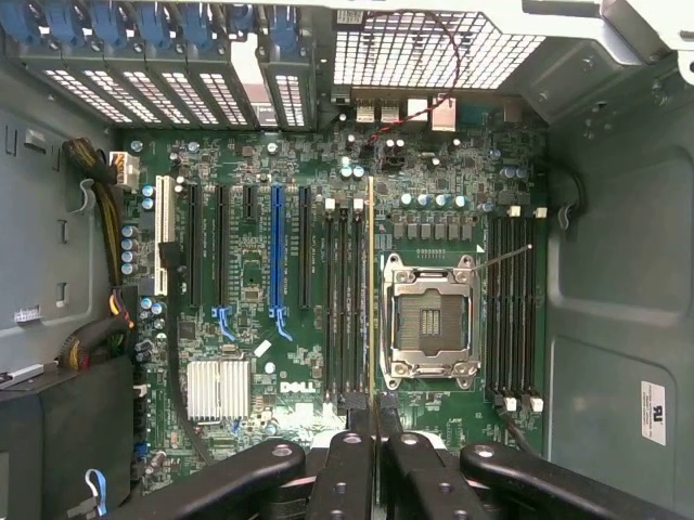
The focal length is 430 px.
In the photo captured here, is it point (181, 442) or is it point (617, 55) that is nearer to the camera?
point (617, 55)

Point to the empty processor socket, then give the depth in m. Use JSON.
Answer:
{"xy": [427, 324], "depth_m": 0.324}

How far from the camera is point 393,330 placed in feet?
1.05

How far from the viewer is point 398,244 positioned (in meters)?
0.33

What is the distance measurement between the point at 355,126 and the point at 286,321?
0.16 metres

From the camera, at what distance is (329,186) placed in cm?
32.3

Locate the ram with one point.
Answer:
(370, 294)

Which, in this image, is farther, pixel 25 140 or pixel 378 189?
pixel 378 189

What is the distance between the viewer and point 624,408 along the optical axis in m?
0.25

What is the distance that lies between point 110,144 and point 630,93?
33.4 centimetres

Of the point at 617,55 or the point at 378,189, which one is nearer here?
the point at 617,55

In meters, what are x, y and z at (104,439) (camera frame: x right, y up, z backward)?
(-0.145, -0.105, -0.254)

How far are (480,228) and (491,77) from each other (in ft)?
0.35

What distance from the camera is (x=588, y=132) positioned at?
27.9cm

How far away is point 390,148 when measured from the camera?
1.045 ft

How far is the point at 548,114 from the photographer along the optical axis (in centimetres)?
27.2

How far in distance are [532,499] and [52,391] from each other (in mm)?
221

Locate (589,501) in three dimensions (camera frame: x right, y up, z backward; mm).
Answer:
(47, -45, -81)

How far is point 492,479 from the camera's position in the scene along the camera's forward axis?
0.09 meters
